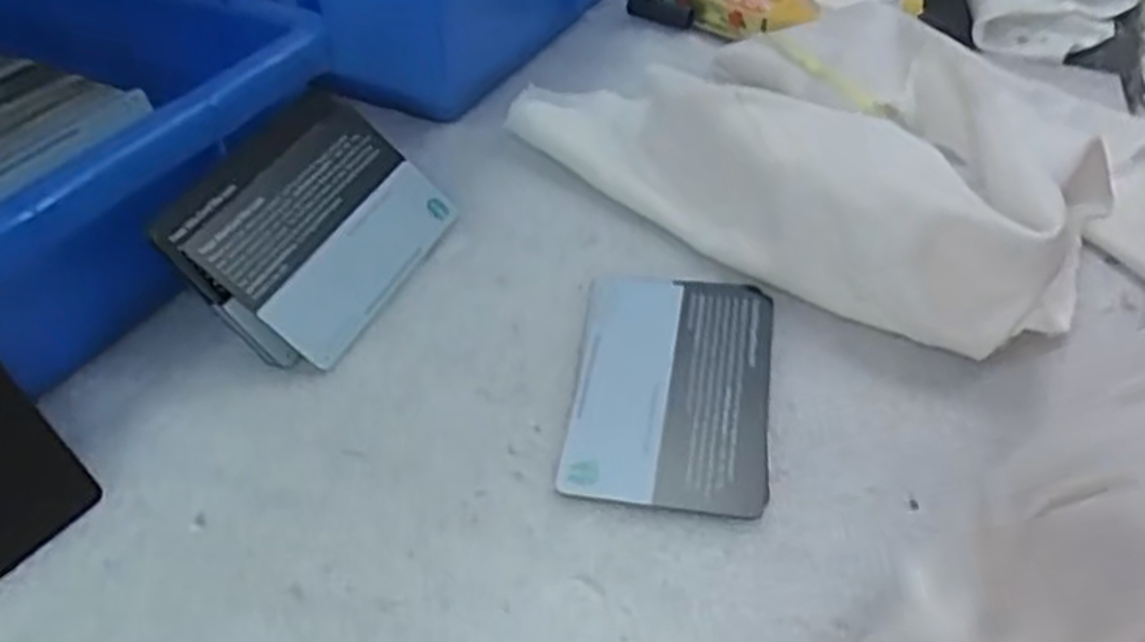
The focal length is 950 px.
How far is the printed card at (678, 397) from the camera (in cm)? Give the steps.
Opposite edges: (666, 280), (666, 509)
Real size ≈ 6.6 cm
Apparent size = 509 − 280 = 229 px
Distance = focal length × real size ÷ apparent size = 950 × 6.6 ÷ 229 = 27.4 cm
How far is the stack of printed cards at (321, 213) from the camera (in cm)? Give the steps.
Opposite edges: (391, 145), (220, 318)
Real size ≈ 7.7 cm
Apparent size = √((391 − 220)² + (318 − 145)²) = 243 px
Distance = focal length × real size ÷ apparent size = 950 × 7.7 ÷ 243 = 30.1 cm
